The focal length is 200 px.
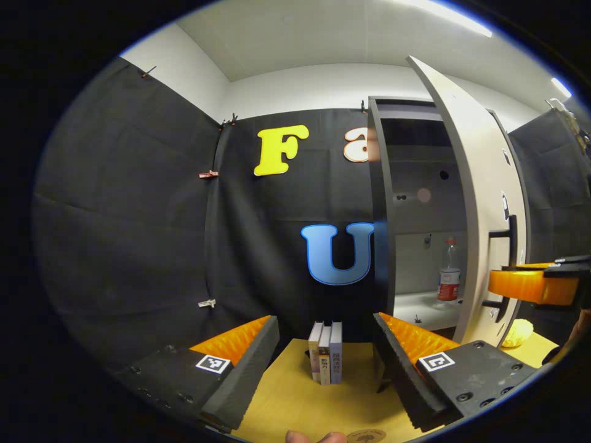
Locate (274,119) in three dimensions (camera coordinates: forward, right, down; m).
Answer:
(0.959, -0.138, -0.645)

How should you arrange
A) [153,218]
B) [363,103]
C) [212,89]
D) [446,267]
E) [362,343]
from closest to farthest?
[446,267]
[153,218]
[362,343]
[363,103]
[212,89]

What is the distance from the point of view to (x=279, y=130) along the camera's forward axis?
3.085 feet

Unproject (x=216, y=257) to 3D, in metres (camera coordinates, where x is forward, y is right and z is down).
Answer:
(0.902, -0.394, 0.197)

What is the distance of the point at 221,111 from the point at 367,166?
103.3 centimetres

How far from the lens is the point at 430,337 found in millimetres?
79

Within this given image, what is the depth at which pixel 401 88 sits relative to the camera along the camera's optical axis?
84.0 cm

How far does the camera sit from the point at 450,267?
14.83 inches

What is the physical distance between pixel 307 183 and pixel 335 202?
0.16 m

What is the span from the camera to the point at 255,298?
880 mm

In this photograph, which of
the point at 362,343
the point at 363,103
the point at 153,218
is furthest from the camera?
the point at 363,103

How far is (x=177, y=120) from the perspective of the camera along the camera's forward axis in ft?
2.28

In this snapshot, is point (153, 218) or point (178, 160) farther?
point (178, 160)

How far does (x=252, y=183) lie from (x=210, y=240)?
14.82 inches

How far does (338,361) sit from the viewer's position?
426 millimetres

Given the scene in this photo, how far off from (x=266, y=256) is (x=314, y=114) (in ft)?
2.87

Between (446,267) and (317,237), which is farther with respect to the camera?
(317,237)

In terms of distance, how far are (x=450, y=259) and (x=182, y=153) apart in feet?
3.66

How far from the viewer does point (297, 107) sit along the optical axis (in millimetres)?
964

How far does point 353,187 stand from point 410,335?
0.81 meters

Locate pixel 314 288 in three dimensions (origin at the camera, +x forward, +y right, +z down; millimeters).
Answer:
(827, 80, 338)

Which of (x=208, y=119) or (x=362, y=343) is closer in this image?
(x=362, y=343)

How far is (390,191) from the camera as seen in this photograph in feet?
1.13
